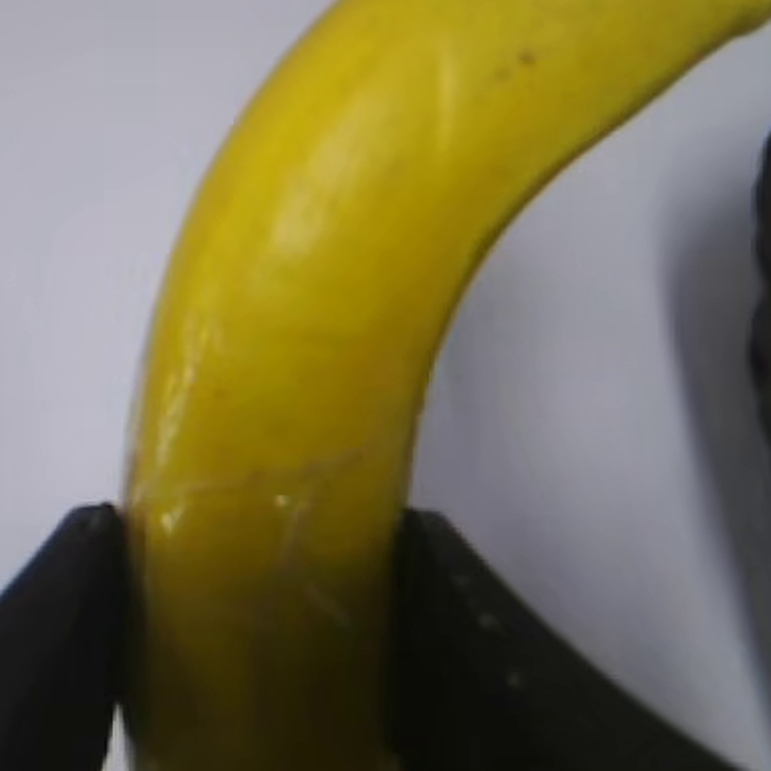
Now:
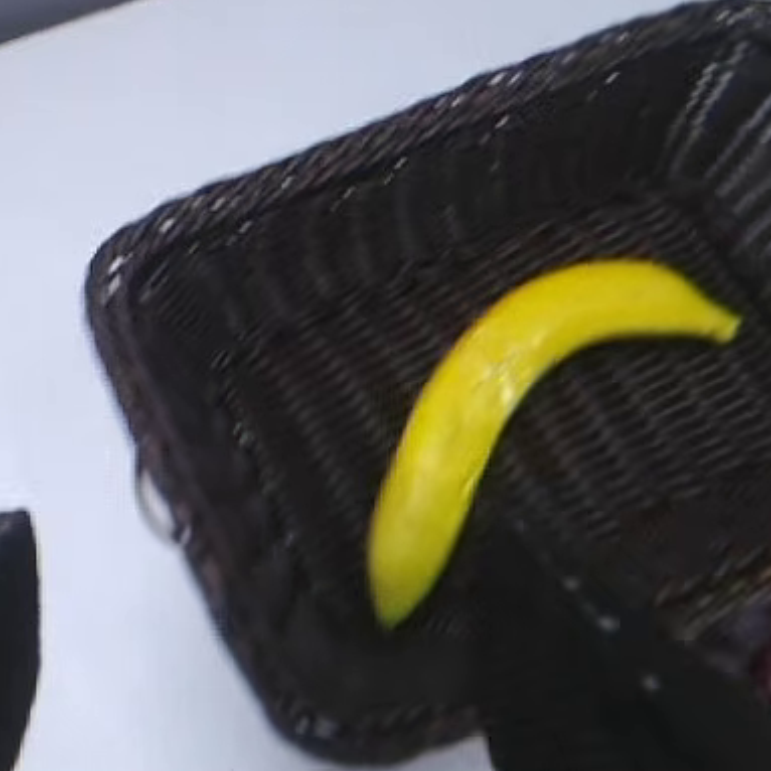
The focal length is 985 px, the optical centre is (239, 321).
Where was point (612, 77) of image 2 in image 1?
out of view
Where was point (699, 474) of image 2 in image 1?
out of view
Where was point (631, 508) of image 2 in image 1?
out of view
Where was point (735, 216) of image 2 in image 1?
out of view
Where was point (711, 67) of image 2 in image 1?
out of view
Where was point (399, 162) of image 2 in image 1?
out of view
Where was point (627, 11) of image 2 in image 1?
out of view
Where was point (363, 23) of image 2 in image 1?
out of view
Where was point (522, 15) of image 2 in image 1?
out of view
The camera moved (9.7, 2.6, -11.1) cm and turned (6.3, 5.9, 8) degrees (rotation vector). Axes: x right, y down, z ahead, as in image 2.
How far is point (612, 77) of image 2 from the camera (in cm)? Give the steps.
Same point in image 1: out of view, so can't triangulate
Depth ~ 38.5 cm
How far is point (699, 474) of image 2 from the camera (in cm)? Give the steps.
Same point in image 1: out of view, so can't triangulate
Depth ~ 38.6 cm
